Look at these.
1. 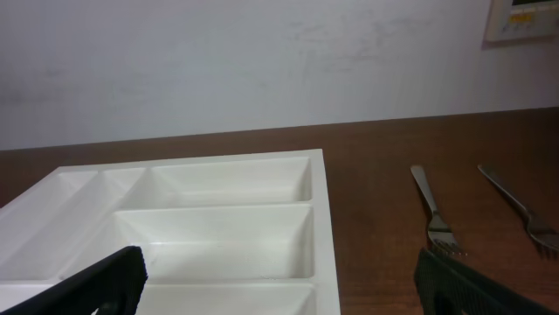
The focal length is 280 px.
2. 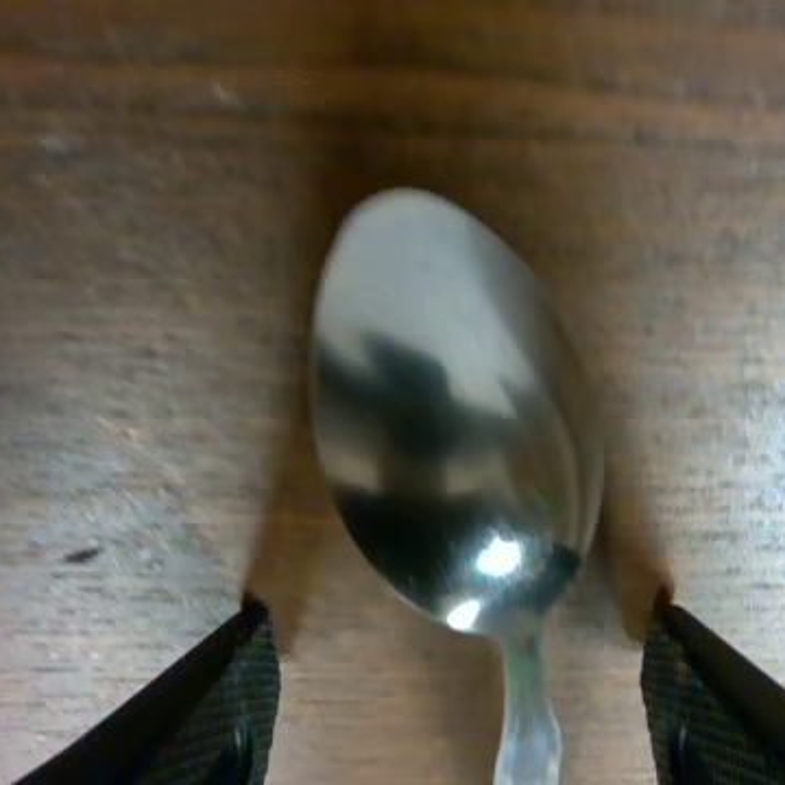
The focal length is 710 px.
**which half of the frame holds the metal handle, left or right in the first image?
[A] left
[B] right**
B

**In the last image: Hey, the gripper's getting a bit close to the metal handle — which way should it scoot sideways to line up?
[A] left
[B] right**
B

